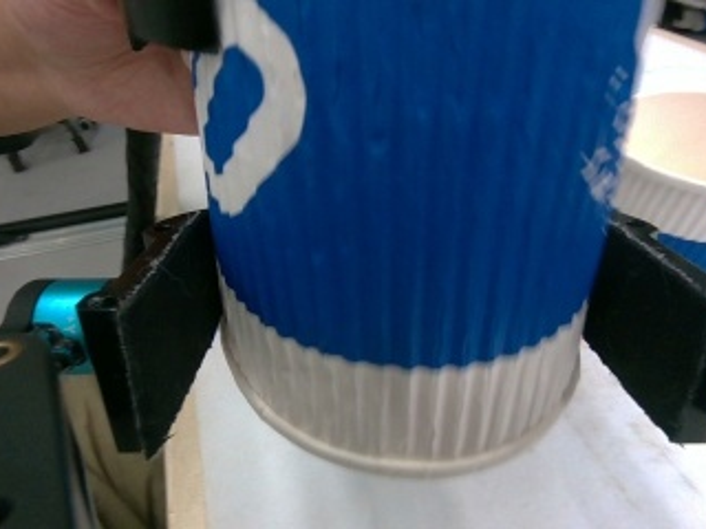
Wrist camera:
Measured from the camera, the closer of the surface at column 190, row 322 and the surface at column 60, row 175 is the surface at column 190, row 322.
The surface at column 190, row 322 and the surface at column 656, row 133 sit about two hundred eight millimetres from each other.
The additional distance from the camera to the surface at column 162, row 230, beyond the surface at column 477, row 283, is twenty-four millimetres.
